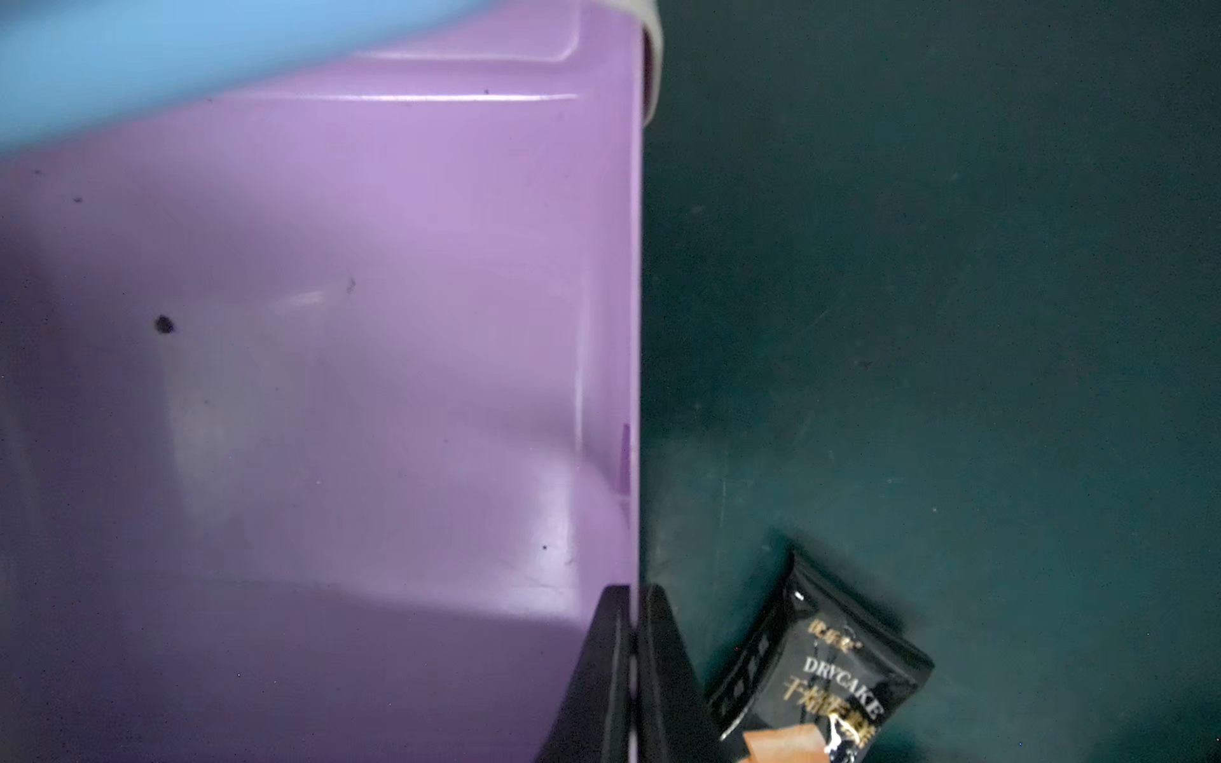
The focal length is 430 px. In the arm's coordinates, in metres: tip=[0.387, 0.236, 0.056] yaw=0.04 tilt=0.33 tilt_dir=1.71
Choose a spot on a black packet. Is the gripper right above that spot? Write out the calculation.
Black packet: pixel (824, 671)
Spot straight below the gripper: (619, 619)
Error right in the image ≈ 0.061 m
Error up in the image ≈ -0.035 m
Image right, in the arm's axes = (cos(yaw), sin(yaw)) = (cos(0.04), sin(0.04)) = (0.999, 0.040)
Image up, in the arm's axes = (-sin(yaw), cos(yaw)) = (-0.040, 0.999)
Move = error right × image right + error up × image up = 0.061 × (0.999, 0.040) + (-0.035) × (-0.040, 0.999) = (0.062, -0.033) m
Goal = tip + move = (0.387, 0.236) + (0.062, -0.033) = (0.449, 0.203) m
Length of the move = √(0.062² + (-0.033)²) = 0.070 m
Lined up (within 0.02 m)? 0.070 ≥ 0.02, so no
